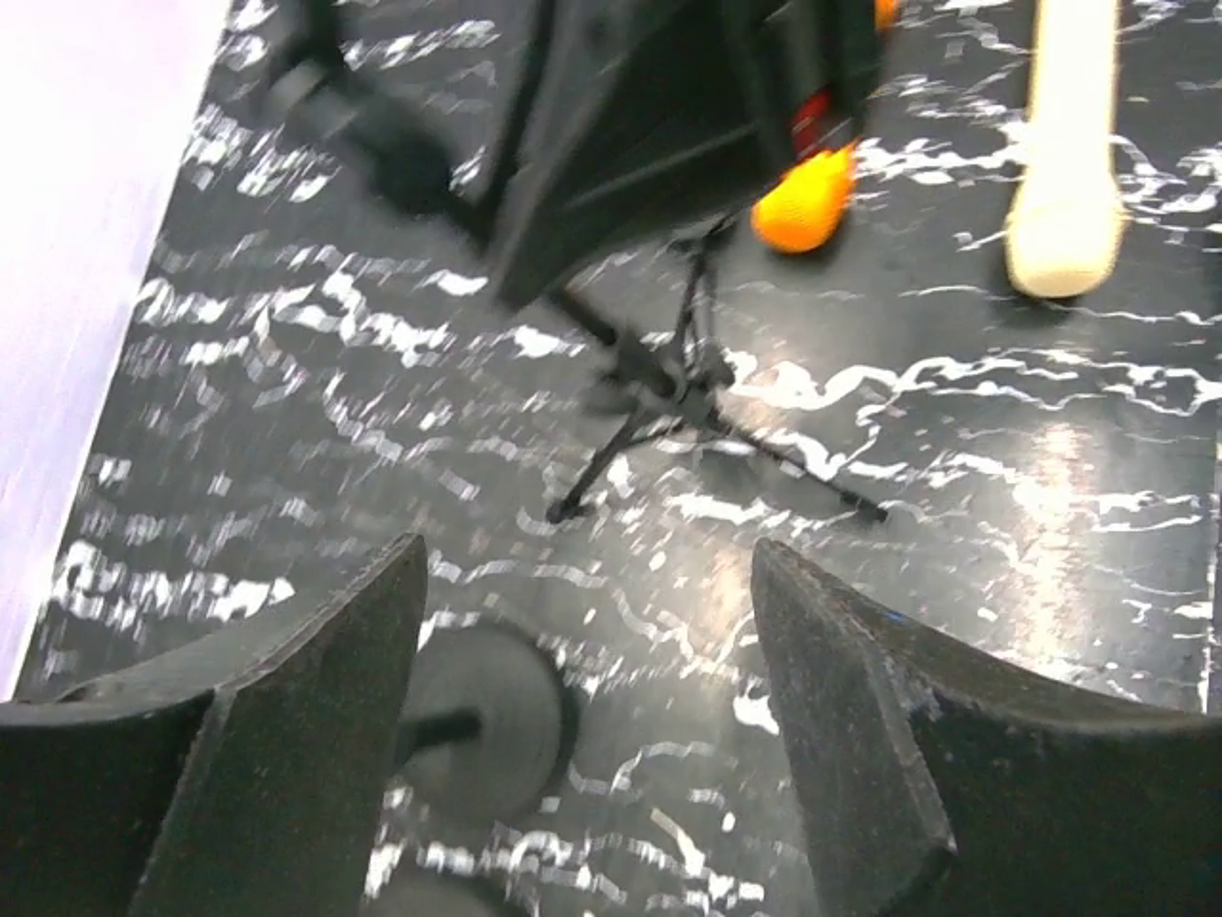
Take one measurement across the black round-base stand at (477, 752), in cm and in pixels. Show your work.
Actual span ≈ 10.9 cm
Edges: (462, 824), (506, 625)
Apparent span = √((506 - 462)² + (824 - 625)²) = 204 px
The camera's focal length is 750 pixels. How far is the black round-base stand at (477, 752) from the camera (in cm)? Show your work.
Depth = focal length · actual span / apparent span = 750 · 10.9 / 204 = 40.1 cm
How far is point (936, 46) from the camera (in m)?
0.433
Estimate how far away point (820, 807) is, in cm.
10.1
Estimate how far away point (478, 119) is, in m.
0.520
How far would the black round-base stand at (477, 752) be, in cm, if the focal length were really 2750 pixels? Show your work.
Depth = focal length · actual span / apparent span = 2750 · 10.9 / 204 = 146.9 cm
